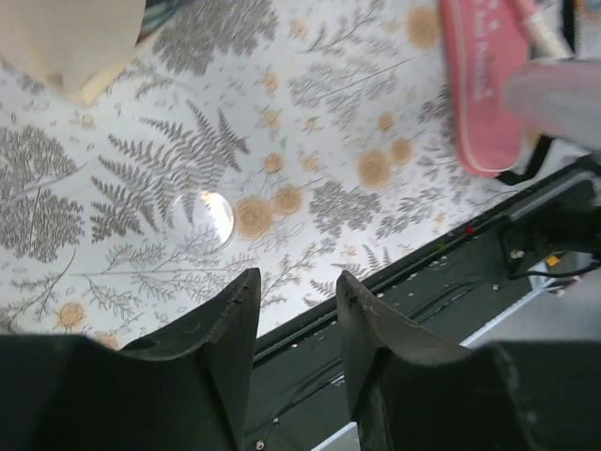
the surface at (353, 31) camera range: 37.8 centimeters.
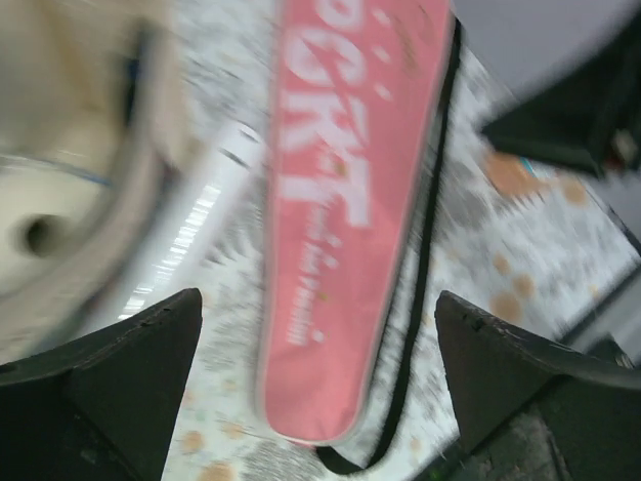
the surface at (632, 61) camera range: 21.8 centimeters.
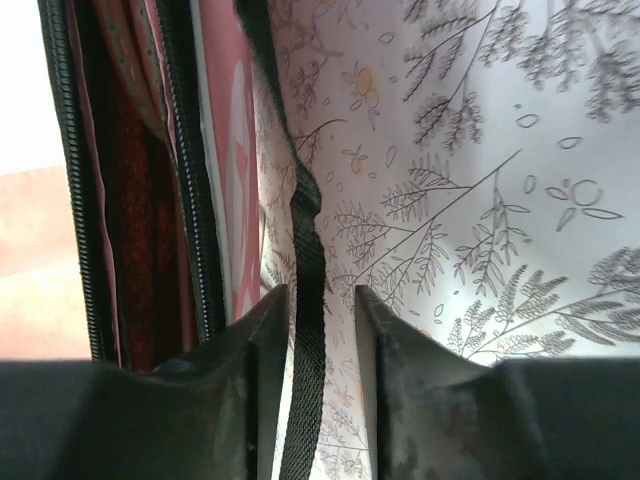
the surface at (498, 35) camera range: 12.7 centimeters.
